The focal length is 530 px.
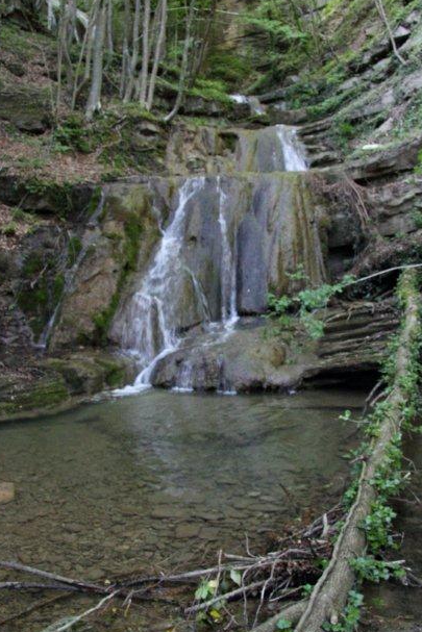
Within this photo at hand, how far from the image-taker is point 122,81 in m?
17.3

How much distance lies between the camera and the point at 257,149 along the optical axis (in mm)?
16682

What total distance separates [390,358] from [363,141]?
10390mm

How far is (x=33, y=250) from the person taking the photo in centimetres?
1079

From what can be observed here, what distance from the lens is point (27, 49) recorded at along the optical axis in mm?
18807

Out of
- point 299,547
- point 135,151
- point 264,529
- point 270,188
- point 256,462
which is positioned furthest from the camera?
point 135,151

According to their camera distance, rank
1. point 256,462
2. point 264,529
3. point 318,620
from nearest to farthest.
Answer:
1. point 318,620
2. point 264,529
3. point 256,462

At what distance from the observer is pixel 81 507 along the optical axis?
180 inches

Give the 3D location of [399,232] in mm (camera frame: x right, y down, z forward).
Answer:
(3659, -1620, 10280)

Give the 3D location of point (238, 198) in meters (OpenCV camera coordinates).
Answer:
(0.64, -2.77, 12.39)

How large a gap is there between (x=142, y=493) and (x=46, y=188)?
28.2ft

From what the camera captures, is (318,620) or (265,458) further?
(265,458)

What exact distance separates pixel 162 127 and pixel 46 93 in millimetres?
3658

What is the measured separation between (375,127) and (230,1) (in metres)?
15.8

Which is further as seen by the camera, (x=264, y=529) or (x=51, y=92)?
(x=51, y=92)

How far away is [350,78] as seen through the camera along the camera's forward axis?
1831 cm

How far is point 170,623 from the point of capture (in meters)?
2.93

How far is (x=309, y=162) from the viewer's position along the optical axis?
51.8 feet

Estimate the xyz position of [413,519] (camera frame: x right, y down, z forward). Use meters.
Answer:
(1.45, 1.46, 3.86)

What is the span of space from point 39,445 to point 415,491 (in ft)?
14.1

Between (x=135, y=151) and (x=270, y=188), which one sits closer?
(x=270, y=188)

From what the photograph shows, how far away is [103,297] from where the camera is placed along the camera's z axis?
10.8 m

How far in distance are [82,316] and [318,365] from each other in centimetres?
479
